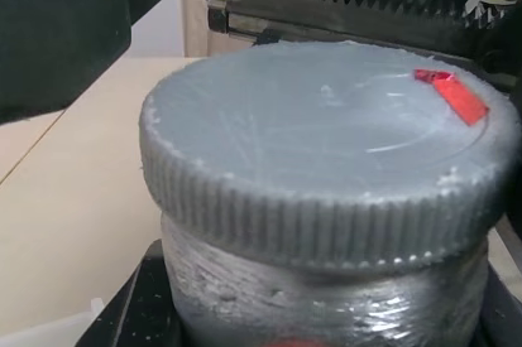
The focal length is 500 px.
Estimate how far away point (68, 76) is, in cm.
7.1
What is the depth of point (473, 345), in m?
0.066
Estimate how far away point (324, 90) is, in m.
0.064
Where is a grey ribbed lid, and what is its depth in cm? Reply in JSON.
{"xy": [333, 153], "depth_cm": 5.4}
